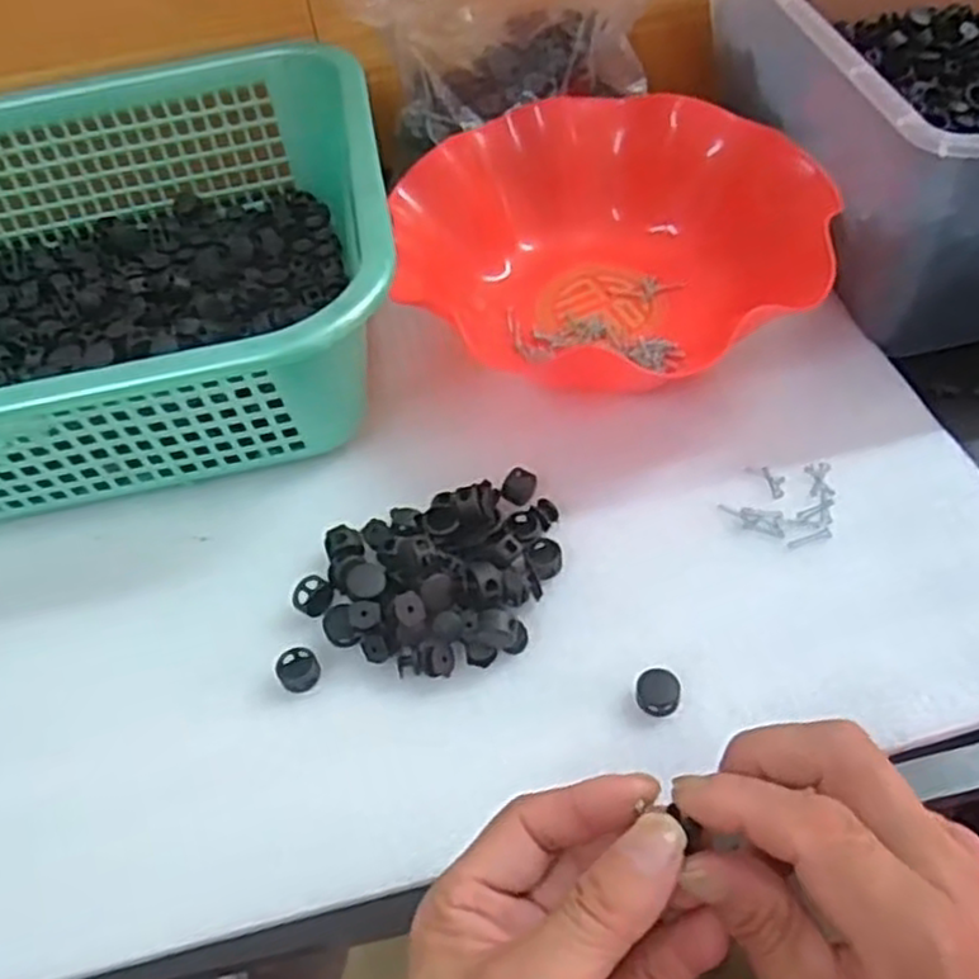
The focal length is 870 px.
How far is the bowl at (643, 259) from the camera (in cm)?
48.7
